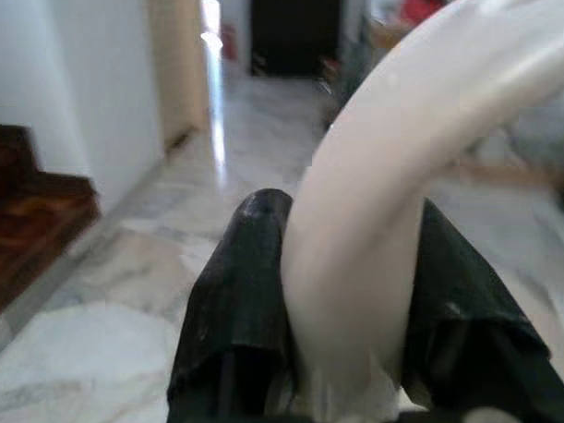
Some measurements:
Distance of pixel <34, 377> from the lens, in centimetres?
89.1 cm.

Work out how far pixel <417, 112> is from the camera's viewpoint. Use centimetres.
6.4 cm.

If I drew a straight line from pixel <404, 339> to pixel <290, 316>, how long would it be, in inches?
0.8 in.

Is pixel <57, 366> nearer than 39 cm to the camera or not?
No.

